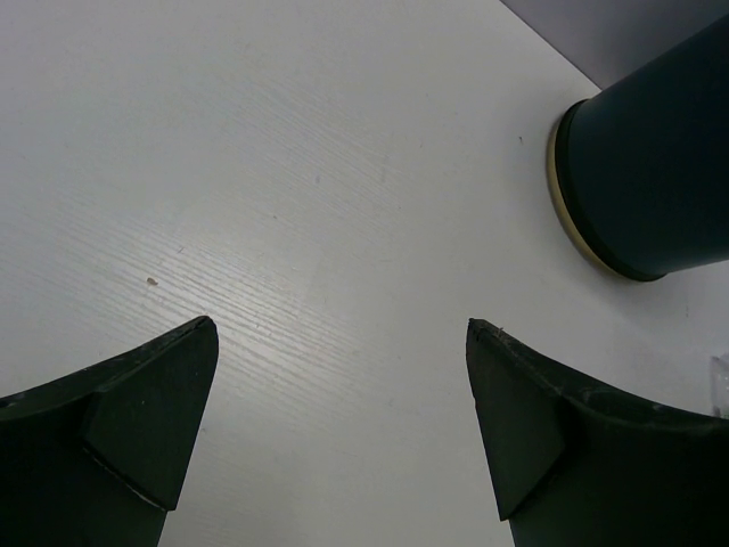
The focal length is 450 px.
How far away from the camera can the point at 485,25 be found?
513 millimetres

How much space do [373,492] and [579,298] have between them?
0.994 ft

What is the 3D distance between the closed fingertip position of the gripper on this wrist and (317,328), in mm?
195

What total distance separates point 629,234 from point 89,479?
501 mm

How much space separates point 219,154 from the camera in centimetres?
33.9

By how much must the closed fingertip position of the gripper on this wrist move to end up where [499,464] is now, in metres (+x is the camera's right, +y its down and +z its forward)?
(0.042, 0.031, -0.036)

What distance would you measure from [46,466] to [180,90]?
330 millimetres

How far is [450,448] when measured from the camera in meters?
0.367

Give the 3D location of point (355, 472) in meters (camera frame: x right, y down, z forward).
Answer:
(0.000, 0.143, 0.328)

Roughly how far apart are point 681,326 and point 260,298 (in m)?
0.524

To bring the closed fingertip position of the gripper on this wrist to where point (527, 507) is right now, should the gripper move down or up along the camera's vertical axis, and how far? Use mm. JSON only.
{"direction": "down", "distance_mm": 32}

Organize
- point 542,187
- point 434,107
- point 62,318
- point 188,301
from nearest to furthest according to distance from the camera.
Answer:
point 62,318 → point 188,301 → point 434,107 → point 542,187

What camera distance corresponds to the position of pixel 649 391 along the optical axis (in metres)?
0.493

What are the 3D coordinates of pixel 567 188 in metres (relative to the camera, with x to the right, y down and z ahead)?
(0.229, -0.096, 0.480)

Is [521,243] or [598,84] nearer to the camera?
[521,243]

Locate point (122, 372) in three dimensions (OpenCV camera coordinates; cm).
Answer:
(-5.0, 2.0, 9.5)

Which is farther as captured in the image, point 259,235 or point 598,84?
point 598,84

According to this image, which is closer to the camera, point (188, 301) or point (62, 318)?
point (62, 318)

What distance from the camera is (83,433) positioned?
0.255 ft

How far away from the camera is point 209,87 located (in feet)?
1.142

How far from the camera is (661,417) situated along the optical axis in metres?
0.068

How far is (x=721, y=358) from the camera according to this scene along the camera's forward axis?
0.569 metres

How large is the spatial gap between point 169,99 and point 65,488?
1.056 feet

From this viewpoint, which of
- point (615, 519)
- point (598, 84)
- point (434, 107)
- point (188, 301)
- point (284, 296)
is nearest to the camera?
point (615, 519)

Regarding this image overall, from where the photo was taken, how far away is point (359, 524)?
320 mm

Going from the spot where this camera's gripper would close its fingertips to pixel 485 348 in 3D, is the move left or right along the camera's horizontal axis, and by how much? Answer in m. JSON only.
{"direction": "right", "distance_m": 0.042}

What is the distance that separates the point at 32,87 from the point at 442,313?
0.346 m
